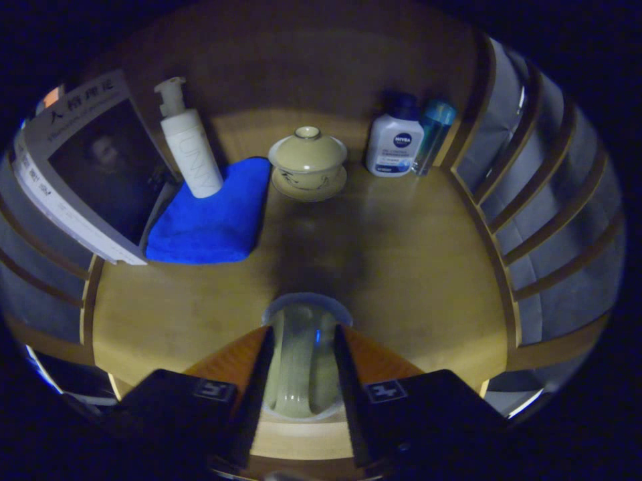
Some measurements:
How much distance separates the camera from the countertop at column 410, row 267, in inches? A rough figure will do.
~7 in

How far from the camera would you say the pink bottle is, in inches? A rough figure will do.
Not found

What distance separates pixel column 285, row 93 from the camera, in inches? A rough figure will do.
~7 in

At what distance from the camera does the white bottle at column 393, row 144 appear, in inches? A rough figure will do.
~8 in

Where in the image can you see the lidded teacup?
column 308, row 163

